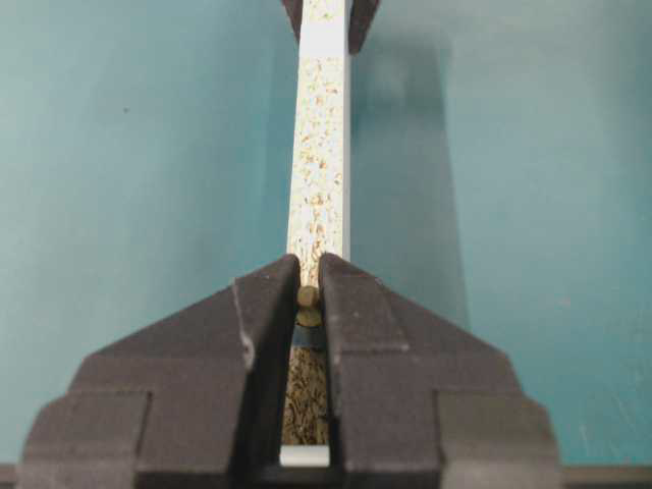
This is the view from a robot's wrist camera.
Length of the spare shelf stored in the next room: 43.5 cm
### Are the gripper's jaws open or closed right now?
The jaws are nearly closed, with only a narrow gap between them.

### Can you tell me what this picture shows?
A dark gripper with its jaws close together is at the near end of a long, narrow board with a speckled, chipboard-like edge, above a blue-green surface.

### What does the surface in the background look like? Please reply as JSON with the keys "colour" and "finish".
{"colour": "blue-green", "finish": "smooth"}

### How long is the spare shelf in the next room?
The spare shelf is 43.5 cm long.

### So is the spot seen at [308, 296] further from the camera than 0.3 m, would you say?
No.

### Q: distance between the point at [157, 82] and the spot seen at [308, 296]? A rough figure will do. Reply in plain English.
In the real scene, the point at [157, 82] and the spot seen at [308, 296] are separated by 0.17 m, point to point.

